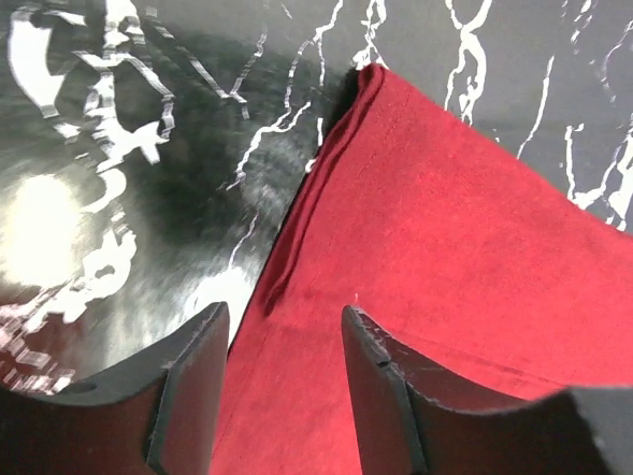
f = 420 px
Relative to my fingers, the maroon cloth at pixel <431, 231> is on my right.
Counting only the direction the gripper points, the maroon cloth at pixel <431, 231> is ahead of the jaw tips by 6.6 cm.
